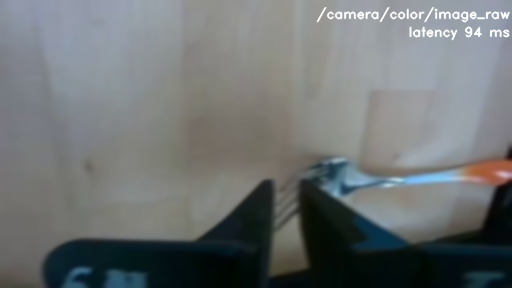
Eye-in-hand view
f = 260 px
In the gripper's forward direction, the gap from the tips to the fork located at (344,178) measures 0.036 meters.
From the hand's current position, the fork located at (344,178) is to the right.
